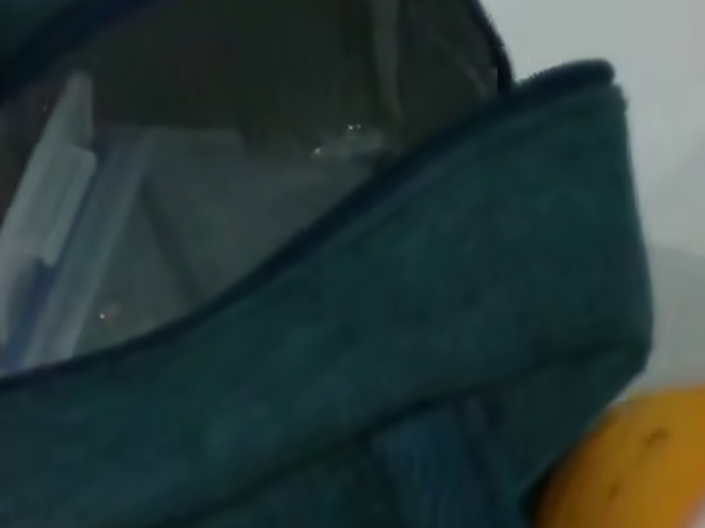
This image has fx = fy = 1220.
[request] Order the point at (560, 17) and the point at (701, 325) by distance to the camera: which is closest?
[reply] The point at (701, 325)
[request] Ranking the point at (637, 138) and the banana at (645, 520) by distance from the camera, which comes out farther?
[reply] The point at (637, 138)
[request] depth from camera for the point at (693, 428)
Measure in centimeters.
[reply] Approx. 32.6 cm
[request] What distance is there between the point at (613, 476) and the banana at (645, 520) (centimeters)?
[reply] Approx. 1.4 cm
